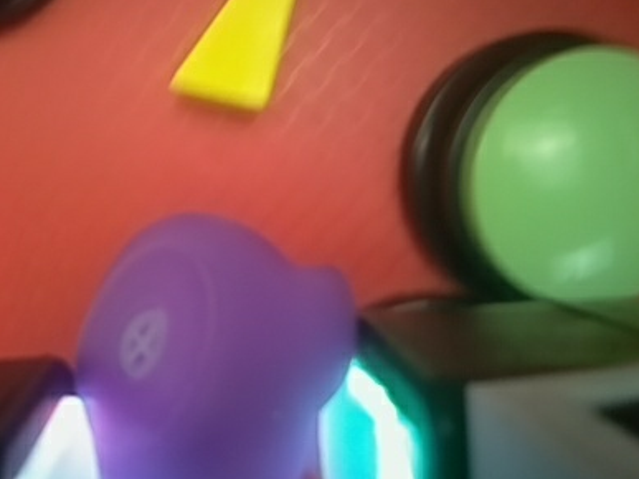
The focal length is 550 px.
What is the distance between the camera and point (489, 146)? In cm, please.
Answer: 15.1 cm
Camera distance of point (606, 230)? In cm, please.
Answer: 15.8 cm
Camera distance of point (440, 113)? In cm, please.
Answer: 16.6 cm
what is distance of point (463, 218) to the camera
In cm, please.
Answer: 15.8 cm
